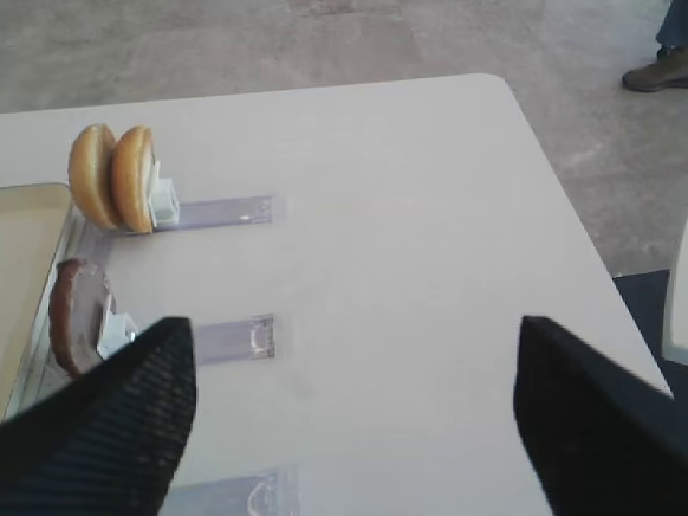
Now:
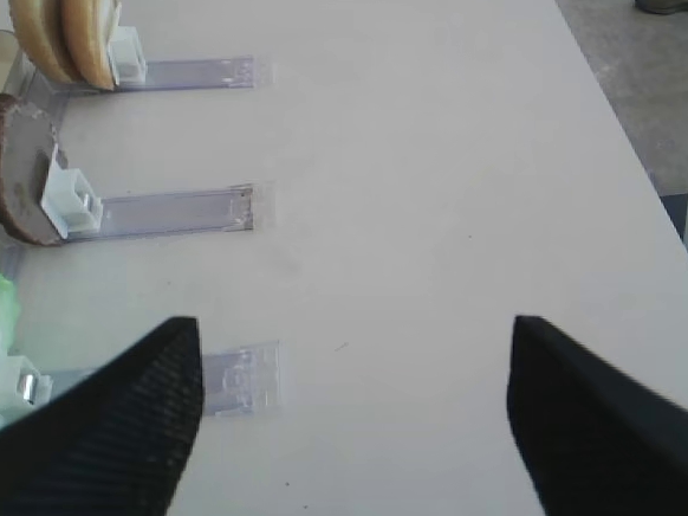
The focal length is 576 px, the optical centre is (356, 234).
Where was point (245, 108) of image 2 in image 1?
[264, 242]
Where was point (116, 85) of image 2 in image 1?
[154, 227]
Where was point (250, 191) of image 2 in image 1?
[271, 320]
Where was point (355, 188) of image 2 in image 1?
[361, 314]
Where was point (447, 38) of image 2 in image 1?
[437, 169]
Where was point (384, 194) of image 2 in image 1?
[387, 318]
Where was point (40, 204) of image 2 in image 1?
[97, 348]
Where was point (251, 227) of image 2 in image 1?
[272, 355]
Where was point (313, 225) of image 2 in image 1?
[326, 350]
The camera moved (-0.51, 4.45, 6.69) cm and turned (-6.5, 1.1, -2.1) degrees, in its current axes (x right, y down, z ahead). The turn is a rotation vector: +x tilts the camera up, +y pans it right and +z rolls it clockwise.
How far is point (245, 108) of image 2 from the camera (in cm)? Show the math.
Match in image 1: (264, 242)
Lens distortion: small
Without the rotation = (264, 242) rotated by (6.5, -1.1, 2.1) degrees = (253, 173)
Disparity in y = 173 - 108 = 65 px
Pixels from centre = 173 - 234 = -61 px
Depth = (focal length · move down - pixels from centre · move ahead) / disparity = (576 · 4.45 - (-61) · 6.69) / 65 = (2563.2 - (-408.09)) / 65 = 2971.29 / 65 = 45.7 cm
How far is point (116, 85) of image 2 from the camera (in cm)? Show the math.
Match in image 1: (154, 227)
Lens distortion: small
Without the rotation = (154, 227) rotated by (6.5, -1.1, 2.1) degrees = (141, 153)
Disparity in y = 153 - 85 = 68 px
Pixels from centre = 153 - 234 = -81 px
Depth = (focal length · move down - pixels from centre · move ahead) / disparity = (576 · 4.45 - (-81) · 6.69) / 68 = (2563.2 - (-541.89)) / 68 = 3105.09 / 68 = 45.7 cm
